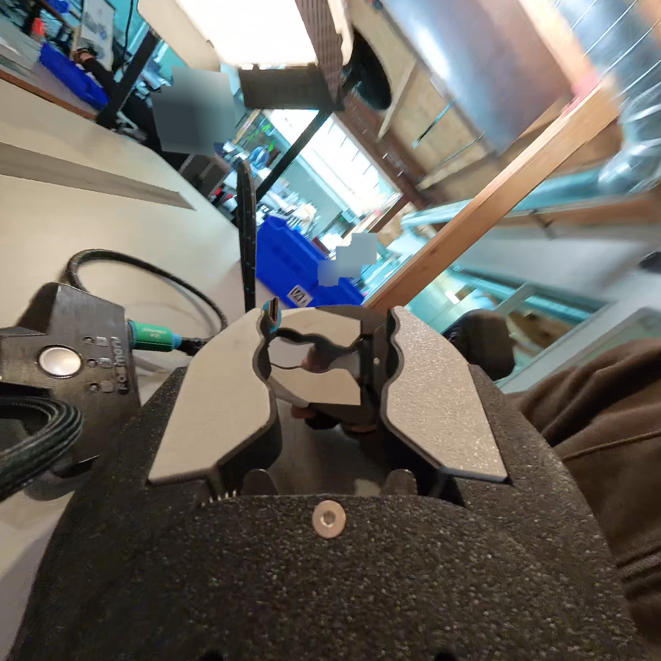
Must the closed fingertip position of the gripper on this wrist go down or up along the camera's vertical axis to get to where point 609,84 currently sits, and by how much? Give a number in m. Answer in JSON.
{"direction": "up", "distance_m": 1.099}

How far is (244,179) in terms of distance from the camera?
0.127 metres

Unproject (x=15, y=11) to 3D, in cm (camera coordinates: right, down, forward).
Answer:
(-364.2, -369.0, 320.5)

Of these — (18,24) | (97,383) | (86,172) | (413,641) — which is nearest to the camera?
(413,641)

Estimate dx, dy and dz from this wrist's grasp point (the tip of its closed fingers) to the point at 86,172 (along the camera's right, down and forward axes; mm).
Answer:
(-292, -180, 188)

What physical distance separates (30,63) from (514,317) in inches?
210.97

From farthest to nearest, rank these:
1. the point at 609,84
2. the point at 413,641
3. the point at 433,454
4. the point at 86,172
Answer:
the point at 609,84
the point at 86,172
the point at 433,454
the point at 413,641

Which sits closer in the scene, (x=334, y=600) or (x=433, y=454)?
(x=334, y=600)

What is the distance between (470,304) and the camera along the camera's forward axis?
4.544m

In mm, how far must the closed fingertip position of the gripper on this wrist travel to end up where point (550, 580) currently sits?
117

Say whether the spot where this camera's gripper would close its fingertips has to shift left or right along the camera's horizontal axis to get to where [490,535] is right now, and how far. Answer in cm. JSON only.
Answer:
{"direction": "right", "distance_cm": 2.8}

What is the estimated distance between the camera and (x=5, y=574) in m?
0.096

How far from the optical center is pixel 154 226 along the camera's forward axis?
1.188 ft

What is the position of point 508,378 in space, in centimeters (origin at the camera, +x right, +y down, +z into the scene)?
(156.0, 42.1, 242.8)

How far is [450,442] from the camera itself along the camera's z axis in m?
0.067

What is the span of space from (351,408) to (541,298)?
392.2 centimetres

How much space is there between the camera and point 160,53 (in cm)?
427.5

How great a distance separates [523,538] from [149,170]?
667 millimetres

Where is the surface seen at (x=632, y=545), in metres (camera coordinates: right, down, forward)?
(0.225, 0.160, 0.207)

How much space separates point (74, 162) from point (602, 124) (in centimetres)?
235.3

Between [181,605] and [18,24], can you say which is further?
[18,24]

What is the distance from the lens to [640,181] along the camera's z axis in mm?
1482

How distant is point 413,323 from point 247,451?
77 millimetres

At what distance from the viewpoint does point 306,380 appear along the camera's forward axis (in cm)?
19.4

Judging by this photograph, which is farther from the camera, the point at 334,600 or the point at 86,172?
the point at 86,172

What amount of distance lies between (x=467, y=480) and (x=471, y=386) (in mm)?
30

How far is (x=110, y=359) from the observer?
0.482 feet
